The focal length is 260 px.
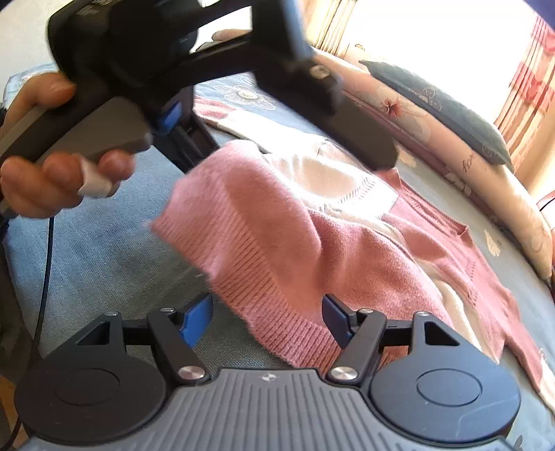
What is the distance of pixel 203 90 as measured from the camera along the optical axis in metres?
0.512

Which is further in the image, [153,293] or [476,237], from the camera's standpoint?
[476,237]

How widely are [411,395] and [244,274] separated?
0.118 metres

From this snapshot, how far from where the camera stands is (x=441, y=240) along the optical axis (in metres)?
0.372

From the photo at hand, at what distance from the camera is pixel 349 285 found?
20.1 cm

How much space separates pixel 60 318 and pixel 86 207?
0.115 m

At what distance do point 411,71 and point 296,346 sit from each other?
1.094 metres

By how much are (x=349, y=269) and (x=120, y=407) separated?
0.192 m

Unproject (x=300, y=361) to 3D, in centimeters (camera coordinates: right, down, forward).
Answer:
(1.9, 7.7, 14.9)

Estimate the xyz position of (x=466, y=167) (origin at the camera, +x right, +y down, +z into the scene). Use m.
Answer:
(0.666, -0.241, 0.664)

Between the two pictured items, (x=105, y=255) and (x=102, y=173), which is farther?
(x=105, y=255)

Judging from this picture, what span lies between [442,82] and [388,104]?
1.778m

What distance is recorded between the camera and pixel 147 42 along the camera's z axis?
6.7 centimetres

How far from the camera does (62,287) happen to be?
0.479 feet

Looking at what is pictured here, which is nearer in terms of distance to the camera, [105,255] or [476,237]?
[105,255]

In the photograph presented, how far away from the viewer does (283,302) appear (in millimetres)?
156

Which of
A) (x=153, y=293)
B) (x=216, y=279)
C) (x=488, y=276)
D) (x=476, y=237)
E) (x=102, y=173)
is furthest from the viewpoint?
(x=476, y=237)

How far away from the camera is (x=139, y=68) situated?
7.8 centimetres

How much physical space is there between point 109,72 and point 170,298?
152 millimetres

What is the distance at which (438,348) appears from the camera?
6.0 centimetres

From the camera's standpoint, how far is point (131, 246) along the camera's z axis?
19.3cm

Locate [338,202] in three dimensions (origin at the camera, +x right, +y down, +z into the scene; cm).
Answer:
(8.8, -4.7, 32.6)

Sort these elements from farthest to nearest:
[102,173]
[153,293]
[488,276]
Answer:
[488,276], [153,293], [102,173]
